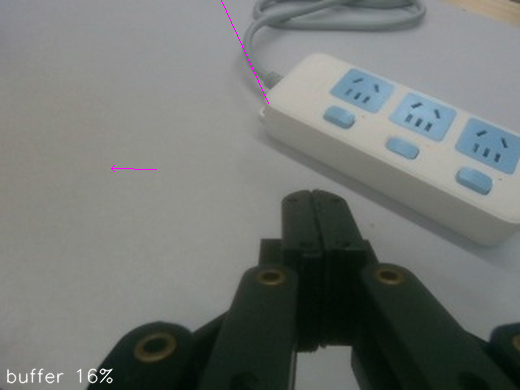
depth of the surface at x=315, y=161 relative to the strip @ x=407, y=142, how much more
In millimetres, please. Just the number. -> 31
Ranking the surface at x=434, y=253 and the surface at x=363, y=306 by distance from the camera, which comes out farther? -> surface at x=434, y=253
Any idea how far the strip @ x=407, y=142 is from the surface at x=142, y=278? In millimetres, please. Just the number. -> 166
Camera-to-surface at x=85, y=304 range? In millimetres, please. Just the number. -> 182
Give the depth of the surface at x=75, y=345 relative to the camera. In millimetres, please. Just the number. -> 171
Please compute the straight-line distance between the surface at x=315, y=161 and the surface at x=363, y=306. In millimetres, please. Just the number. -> 169
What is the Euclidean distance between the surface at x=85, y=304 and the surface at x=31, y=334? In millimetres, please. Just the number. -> 26
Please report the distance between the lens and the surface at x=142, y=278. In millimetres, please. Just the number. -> 189
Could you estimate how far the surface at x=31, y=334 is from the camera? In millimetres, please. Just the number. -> 175
